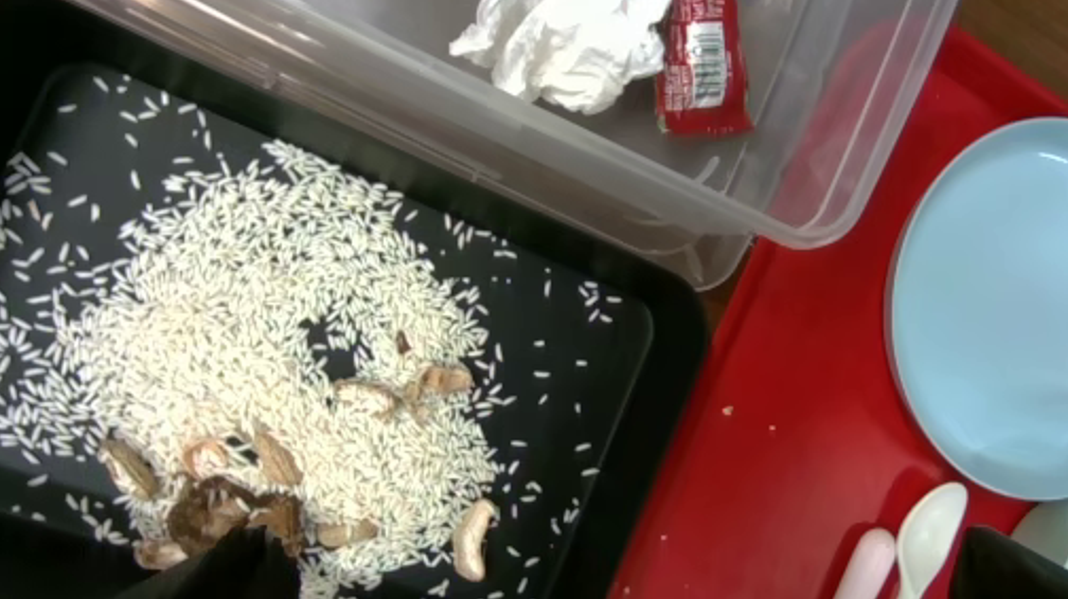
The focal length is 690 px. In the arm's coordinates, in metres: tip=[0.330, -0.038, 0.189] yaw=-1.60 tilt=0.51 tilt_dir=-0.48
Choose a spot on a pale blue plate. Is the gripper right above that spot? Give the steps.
Pale blue plate: at (1043, 327)
Going straight down, the gripper lands at: (508, 401)
Gap right in the image ≈ 0.273 m
Gap up in the image ≈ 0.034 m
Image right, in the arm's axes = (cos(yaw), sin(yaw)) = (cos(-1.60), sin(-1.60)) = (-0.029, -1.000)
Image up, in the arm's axes = (-sin(yaw), cos(yaw)) = (1.000, -0.029)
Move = gap right × image right + gap up × image up = 0.273 × (-0.029, -1.000) + 0.034 × (1.000, -0.029) = (0.026, -0.274) m
Goal = tip + move = (0.330, -0.038) + (0.026, -0.274) = (0.356, -0.312) m
Distance to move = √(0.026² + (-0.274)²) = 0.275 m
Lined up (within 0.02 m)? 0.275 ≥ 0.02, so no
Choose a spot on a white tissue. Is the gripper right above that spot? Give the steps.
White tissue: at (564, 37)
Going straight down, the gripper lands at: (508, 401)
Gap right in the image ≈ 0.016 m
Gap up in the image ≈ 0.142 m
Image right, in the arm's axes = (cos(yaw), sin(yaw)) = (cos(-1.60), sin(-1.60)) = (-0.029, -1.000)
Image up, in the arm's axes = (-sin(yaw), cos(yaw)) = (1.000, -0.029)
Move = gap right × image right + gap up × image up = 0.016 × (-0.029, -1.000) + 0.142 × (1.000, -0.029) = (0.142, -0.020) m
Goal = tip + move = (0.330, -0.038) + (0.142, -0.020) = (0.472, -0.058) m
Distance to move = √(0.142² + (-0.020)²) = 0.143 m
Lined up (within 0.02 m)? 0.143 ≥ 0.02, so no
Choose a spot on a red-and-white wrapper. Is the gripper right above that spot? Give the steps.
Red-and-white wrapper: at (700, 79)
Going straight down, the gripper lands at: (508, 401)
Gap right in the image ≈ 0.073 m
Gap up in the image ≈ 0.132 m
Image right, in the arm's axes = (cos(yaw), sin(yaw)) = (cos(-1.60), sin(-1.60)) = (-0.029, -1.000)
Image up, in the arm's axes = (-sin(yaw), cos(yaw)) = (1.000, -0.029)
Move = gap right × image right + gap up × image up = 0.073 × (-0.029, -1.000) + 0.132 × (1.000, -0.029) = (0.130, -0.077) m
Goal = tip + move = (0.330, -0.038) + (0.130, -0.077) = (0.460, -0.115) m
Distance to move = √(0.130² + (-0.077)²) = 0.151 m
Lined up (within 0.02 m)? 0.151 ≥ 0.02, so no
